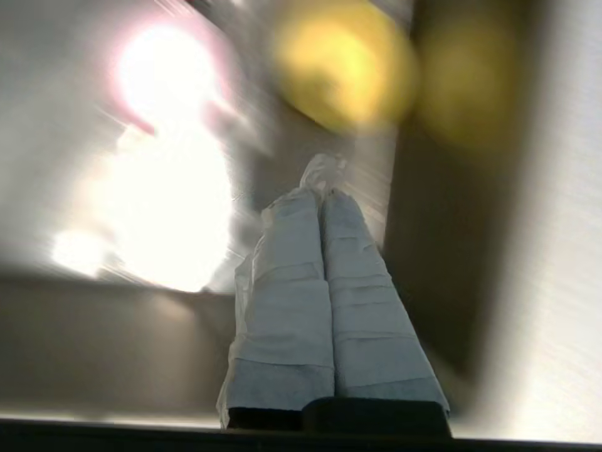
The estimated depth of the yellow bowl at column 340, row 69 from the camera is 41.5 cm.
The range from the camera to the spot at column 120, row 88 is 38.0 cm.
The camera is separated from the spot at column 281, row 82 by 41.3 cm.
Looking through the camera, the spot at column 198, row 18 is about 37.6 cm away.
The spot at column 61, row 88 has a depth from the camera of 37.2 cm.
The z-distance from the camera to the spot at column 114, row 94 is 38.2 cm.
